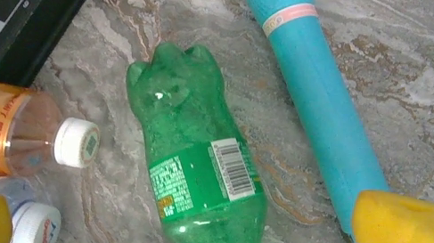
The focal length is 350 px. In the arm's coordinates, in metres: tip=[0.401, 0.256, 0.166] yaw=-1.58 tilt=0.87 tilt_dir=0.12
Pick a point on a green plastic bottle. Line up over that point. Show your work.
Green plastic bottle: at (195, 167)
Going straight down, the gripper lands at: (209, 220)
Gap right in the picture ≈ -0.005 m
Gap up in the picture ≈ 0.025 m
Picture right, in the arm's axes = (cos(yaw), sin(yaw)) = (cos(-1.58), sin(-1.58)) = (-0.009, -1.000)
Picture up, in the arm's axes = (-sin(yaw), cos(yaw)) = (1.000, -0.009)
Move = gap right · picture right + gap up · picture up = -0.005 · (-0.009, -1.000) + 0.025 · (1.000, -0.009) = (0.025, 0.005) m
Goal = tip + move = (0.401, 0.256) + (0.025, 0.005) = (0.426, 0.261) m
Distance to move = √(0.025² + 0.005²) = 0.025 m
Lined up already (within 0.02 m)? 0.025 ≥ 0.02, so no
